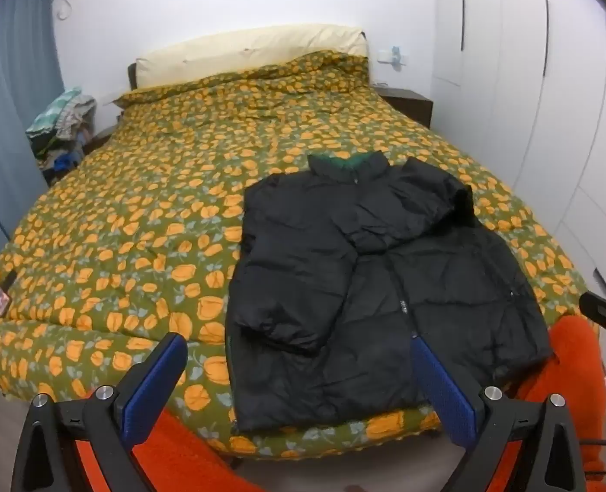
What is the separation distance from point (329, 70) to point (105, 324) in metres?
1.747

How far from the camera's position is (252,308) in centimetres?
32.7

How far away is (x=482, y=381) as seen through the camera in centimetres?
26.1

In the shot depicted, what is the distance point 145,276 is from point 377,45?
214.6 cm

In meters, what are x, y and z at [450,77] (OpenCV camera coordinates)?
(1.131, -1.316, 1.536)

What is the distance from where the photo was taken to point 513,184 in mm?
1227

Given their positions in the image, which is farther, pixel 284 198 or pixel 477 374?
pixel 284 198

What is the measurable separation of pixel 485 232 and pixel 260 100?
4.374 ft

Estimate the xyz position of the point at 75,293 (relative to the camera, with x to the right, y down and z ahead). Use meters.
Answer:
(-0.490, 0.095, 0.416)

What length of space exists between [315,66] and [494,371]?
5.789 feet

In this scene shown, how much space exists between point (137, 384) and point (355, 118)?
4.096 feet

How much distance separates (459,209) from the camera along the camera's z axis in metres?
0.479

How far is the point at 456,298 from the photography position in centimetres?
35.1

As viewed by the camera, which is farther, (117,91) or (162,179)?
(117,91)

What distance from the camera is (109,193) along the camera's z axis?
0.733 meters

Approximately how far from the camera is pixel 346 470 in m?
0.539

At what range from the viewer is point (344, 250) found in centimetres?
43.0

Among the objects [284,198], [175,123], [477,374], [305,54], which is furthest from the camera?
[305,54]

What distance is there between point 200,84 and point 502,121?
187.0cm

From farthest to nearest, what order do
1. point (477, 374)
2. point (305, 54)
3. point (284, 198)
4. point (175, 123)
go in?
point (305, 54)
point (175, 123)
point (284, 198)
point (477, 374)

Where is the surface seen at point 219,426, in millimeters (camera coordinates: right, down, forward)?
(-106, 228, 273)

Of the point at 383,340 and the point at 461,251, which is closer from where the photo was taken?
the point at 383,340

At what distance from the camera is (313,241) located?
0.419 m
